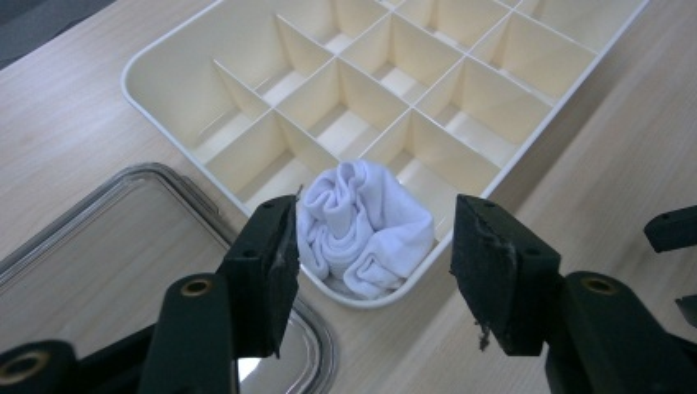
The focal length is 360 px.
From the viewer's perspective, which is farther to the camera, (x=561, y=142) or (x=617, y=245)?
(x=561, y=142)

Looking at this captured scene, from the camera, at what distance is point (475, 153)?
0.675 feet

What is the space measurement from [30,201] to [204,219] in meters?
0.131

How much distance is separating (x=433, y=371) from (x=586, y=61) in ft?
0.742

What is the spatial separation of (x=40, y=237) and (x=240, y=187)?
0.454 ft

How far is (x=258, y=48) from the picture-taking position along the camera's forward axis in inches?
10.41

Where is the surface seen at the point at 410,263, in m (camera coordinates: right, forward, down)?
(0.030, 0.171, 0.032)

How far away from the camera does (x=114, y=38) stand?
12.55 inches

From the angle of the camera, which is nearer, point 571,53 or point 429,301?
point 429,301

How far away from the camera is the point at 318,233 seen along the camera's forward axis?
0.604 ft

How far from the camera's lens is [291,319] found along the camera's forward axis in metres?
0.215

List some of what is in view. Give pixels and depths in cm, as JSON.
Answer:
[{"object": "white cloth", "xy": [362, 225], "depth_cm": 17.9}]

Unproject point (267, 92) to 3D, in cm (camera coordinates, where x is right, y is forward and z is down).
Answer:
(-6.5, 28.4, -8.3)

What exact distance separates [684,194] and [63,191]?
1.447ft

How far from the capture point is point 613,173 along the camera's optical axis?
255 mm

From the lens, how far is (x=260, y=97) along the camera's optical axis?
0.226 meters

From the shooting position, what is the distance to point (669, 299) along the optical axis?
219mm

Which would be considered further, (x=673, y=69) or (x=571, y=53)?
(x=673, y=69)
